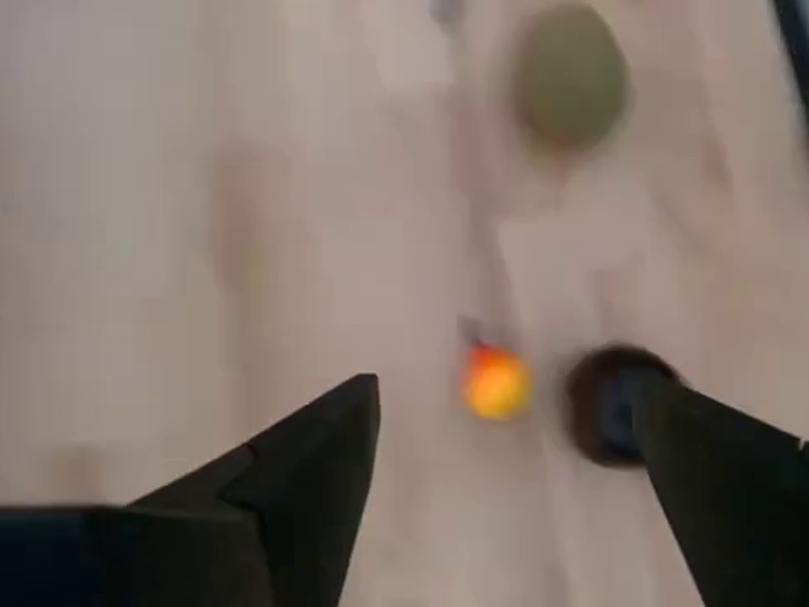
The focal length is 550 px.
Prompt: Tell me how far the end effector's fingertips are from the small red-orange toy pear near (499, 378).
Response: About 142 mm

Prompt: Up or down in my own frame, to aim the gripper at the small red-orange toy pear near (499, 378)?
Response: Down

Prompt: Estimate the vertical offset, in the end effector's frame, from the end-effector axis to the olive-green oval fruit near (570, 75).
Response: 72 mm up

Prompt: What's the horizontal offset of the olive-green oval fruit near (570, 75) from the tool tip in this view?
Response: 43 mm to the right

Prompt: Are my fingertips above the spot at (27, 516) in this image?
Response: Yes

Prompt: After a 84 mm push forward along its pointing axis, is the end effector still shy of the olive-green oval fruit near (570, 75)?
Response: Yes

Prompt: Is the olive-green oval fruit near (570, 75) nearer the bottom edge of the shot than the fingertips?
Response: No

